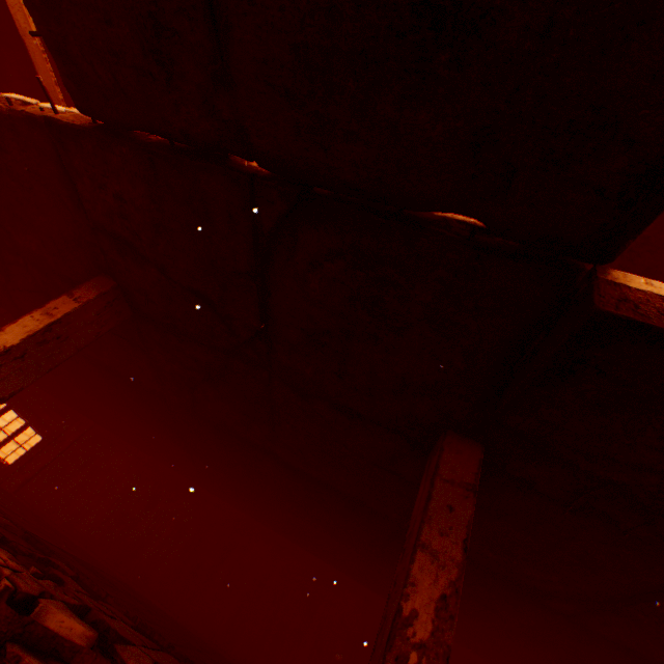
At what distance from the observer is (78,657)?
8.13ft

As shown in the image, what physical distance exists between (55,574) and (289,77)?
5.60 meters

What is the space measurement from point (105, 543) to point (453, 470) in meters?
10.2

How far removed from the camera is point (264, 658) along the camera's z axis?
761 cm

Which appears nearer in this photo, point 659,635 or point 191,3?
point 191,3

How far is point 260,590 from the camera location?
847cm

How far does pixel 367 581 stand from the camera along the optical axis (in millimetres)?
8383

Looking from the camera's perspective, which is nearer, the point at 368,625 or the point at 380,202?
the point at 380,202

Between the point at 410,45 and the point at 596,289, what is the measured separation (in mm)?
1566

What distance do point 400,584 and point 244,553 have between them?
8.18 metres

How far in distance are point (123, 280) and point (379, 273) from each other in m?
3.67

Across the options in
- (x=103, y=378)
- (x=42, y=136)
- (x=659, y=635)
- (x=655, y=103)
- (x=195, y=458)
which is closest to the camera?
(x=655, y=103)

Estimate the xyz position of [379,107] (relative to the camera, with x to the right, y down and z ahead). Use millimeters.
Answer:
(256, -1218, 1800)

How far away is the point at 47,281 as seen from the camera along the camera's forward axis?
5816 mm

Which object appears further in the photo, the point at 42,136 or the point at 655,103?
the point at 42,136

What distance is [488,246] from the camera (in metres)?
2.28

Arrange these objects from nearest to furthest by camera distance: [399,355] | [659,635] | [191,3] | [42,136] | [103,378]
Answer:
[191,3] < [399,355] < [42,136] < [659,635] < [103,378]

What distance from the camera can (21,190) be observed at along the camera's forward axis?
172 inches

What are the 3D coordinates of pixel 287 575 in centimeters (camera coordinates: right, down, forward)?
(-116, 641, 874)

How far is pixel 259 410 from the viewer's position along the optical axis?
17.1 ft

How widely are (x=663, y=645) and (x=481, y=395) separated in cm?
436

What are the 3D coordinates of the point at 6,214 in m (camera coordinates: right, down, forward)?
(-4.88, -1.77, 4.98)

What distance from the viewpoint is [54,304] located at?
4230 millimetres
